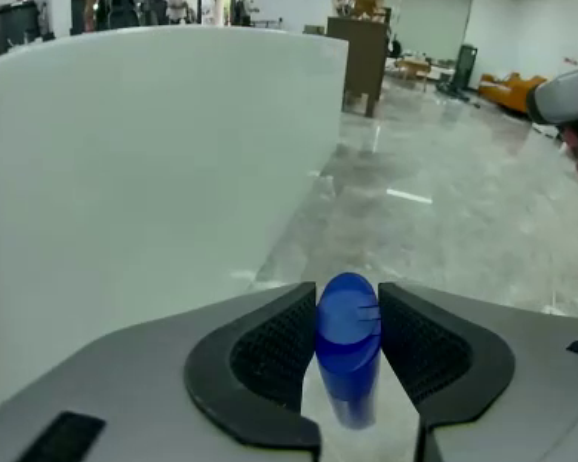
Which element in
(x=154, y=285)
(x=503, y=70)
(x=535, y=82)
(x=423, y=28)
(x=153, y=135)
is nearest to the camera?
(x=153, y=135)

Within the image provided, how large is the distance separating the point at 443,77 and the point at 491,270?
18.951 ft

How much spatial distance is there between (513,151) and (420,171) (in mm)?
1189

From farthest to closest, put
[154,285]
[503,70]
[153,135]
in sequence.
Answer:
1. [503,70]
2. [154,285]
3. [153,135]

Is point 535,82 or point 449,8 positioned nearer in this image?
point 535,82

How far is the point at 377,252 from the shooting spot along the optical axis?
0.674 meters

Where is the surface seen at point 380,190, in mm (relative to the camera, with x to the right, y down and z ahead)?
(387, -166, 895)

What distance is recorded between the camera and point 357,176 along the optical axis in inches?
38.26

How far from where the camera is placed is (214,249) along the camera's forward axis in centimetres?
43.5

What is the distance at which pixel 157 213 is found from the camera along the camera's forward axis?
0.943ft

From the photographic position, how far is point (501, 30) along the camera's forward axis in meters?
2.171

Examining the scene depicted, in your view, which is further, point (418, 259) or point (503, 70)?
point (503, 70)

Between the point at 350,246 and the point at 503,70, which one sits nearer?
the point at 350,246

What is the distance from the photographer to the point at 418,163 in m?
1.055

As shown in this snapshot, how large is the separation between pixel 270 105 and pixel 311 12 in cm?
599.0

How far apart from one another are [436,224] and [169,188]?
2.729 ft

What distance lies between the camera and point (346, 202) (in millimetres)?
853

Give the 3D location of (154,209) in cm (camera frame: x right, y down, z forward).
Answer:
(-17.1, -2.1, 28.0)

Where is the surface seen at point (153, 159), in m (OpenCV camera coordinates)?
(-0.164, -0.076, 0.249)

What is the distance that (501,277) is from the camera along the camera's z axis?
53.4 centimetres

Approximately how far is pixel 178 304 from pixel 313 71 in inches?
26.73

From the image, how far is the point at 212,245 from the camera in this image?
42.8cm

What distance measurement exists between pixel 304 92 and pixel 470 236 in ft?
2.537
